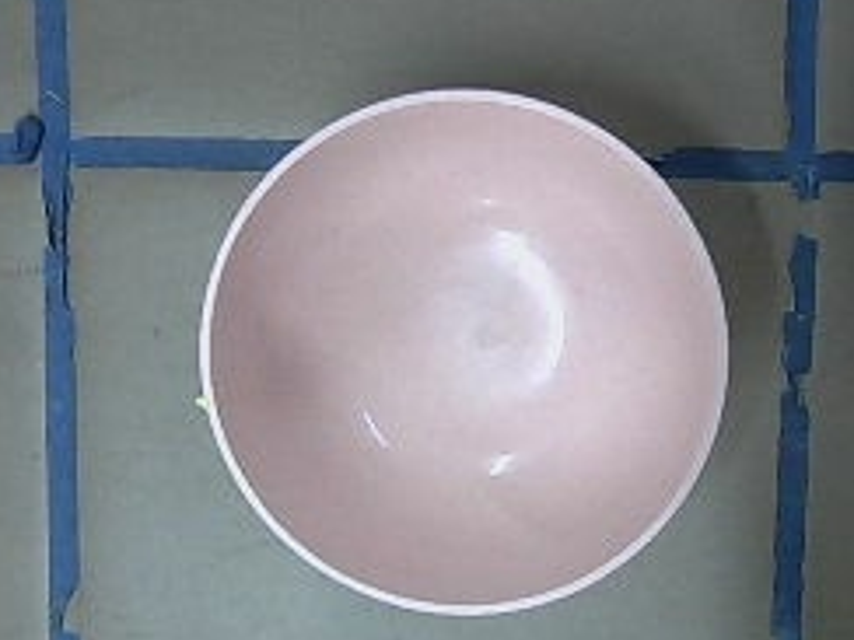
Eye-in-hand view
What's the actual width across the pink bowl at [467, 316] (centimeters)? Tell me briefly.
=> The pink bowl at [467, 316]: about 14.8 centimetres.
Distance of the pink bowl at [467, 316] from the lens (centimeters)? Tell me briefly.
=> About 50.9 centimetres from the camera.
